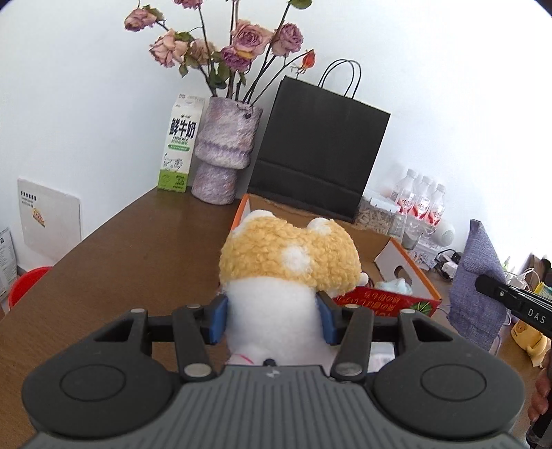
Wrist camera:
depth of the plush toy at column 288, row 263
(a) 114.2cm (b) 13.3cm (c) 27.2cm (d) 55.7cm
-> (b)
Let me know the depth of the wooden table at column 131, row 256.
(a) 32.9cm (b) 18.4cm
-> (a)
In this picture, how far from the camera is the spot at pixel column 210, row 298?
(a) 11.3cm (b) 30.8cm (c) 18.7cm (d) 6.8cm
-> (b)
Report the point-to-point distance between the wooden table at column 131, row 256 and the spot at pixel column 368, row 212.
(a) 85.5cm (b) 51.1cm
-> (b)
